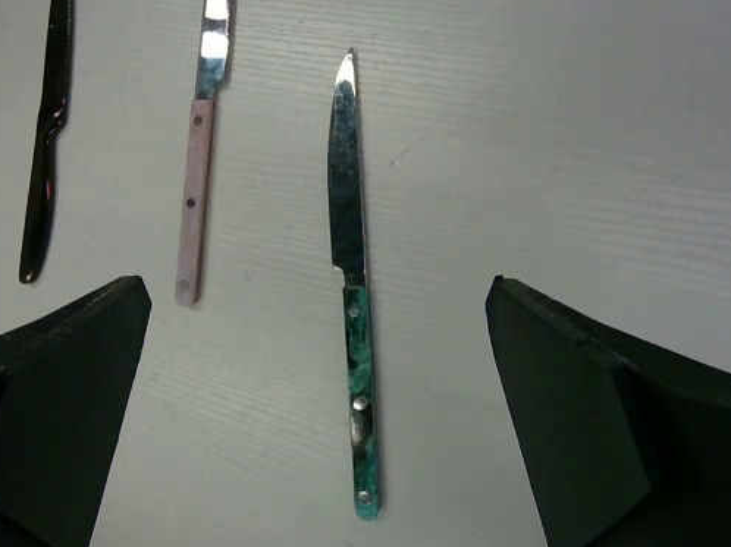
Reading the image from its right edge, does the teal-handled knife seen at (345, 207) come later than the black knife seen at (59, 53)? No
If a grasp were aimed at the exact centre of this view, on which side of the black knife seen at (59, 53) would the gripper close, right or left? Right
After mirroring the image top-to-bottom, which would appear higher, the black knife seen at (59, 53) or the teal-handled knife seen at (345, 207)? The teal-handled knife
